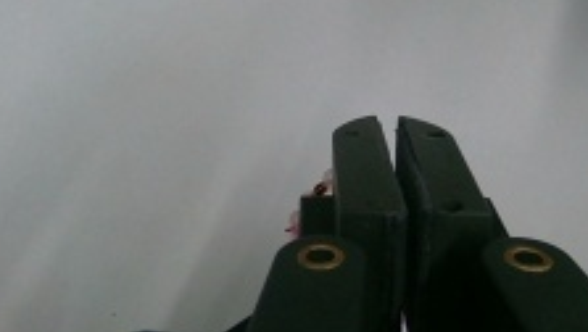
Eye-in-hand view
the point at <51, 30> z distance from camera (mm): 180
estimated depth of the point at <17, 259> (mm): 149
the point at <536, 30> distance to camera (mm): 188
